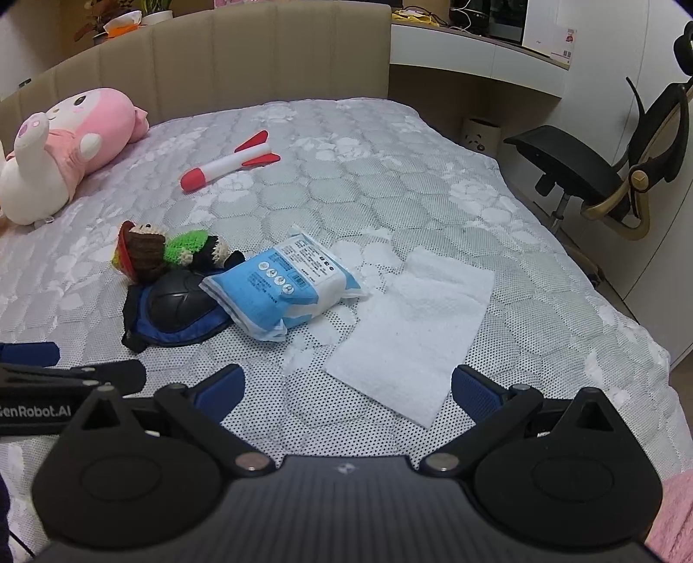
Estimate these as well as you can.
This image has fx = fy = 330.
The width of the white wipe sheet is 10.6 cm.
Measured in 3D, the distance from the office chair at pixel x=607, y=173 to the white wipe sheet at pixel x=414, y=327 is 99.0 cm.
